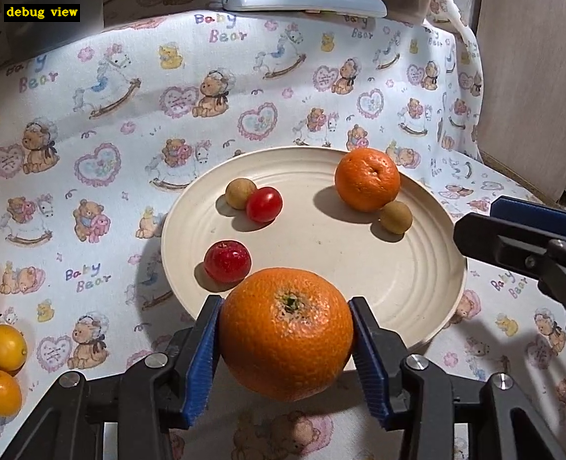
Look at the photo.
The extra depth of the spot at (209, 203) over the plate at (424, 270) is 0.037 meters.
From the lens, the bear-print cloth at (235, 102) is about 0.219 meters away.
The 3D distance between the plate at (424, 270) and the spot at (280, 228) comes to 0.103 meters.
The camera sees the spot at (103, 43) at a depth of 0.137 meters.
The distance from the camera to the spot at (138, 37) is 0.148 meters.
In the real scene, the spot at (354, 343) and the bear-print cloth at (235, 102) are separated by 0.193 meters, point to point.
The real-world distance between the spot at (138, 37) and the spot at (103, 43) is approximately 0.023 meters.
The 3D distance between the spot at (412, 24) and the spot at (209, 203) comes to 0.288 meters.
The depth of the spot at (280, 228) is 0.214 meters.
